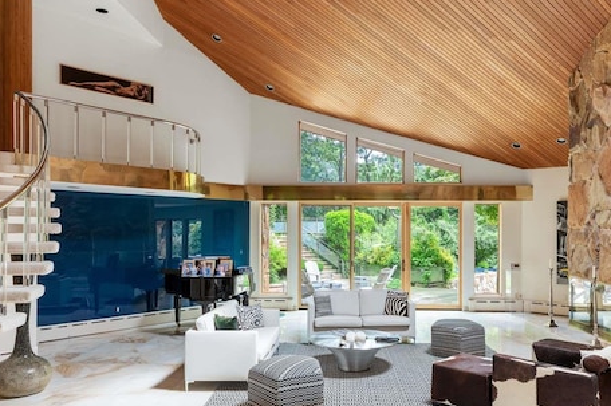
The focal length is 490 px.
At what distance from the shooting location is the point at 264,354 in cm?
584

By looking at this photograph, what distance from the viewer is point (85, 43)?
8.67 meters

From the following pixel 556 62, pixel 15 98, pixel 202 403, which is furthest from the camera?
pixel 15 98

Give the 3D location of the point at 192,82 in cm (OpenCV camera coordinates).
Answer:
(-224, -240, 1017)

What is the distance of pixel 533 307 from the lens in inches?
381

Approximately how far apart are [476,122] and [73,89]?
6807mm

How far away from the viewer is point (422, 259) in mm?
10558

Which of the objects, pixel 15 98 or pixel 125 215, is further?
pixel 125 215

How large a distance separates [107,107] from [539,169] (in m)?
8.32

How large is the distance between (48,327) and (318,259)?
5.33 meters

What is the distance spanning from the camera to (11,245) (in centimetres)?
473

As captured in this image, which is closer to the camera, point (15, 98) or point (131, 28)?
point (15, 98)

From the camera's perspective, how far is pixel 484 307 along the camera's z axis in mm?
10032

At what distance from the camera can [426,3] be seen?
5.64 metres

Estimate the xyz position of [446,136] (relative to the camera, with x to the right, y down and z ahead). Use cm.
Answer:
(280, -131, 953)

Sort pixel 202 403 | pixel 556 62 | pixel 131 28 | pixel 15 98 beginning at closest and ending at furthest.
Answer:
1. pixel 202 403
2. pixel 556 62
3. pixel 15 98
4. pixel 131 28

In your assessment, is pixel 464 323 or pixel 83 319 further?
pixel 83 319

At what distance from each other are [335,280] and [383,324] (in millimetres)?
3526

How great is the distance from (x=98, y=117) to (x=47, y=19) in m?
1.61

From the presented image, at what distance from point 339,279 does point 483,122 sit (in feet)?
15.3

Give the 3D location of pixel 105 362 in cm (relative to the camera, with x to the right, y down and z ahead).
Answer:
(-267, 215, 668)

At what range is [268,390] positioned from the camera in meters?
4.37

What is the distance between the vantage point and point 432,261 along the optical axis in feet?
34.5
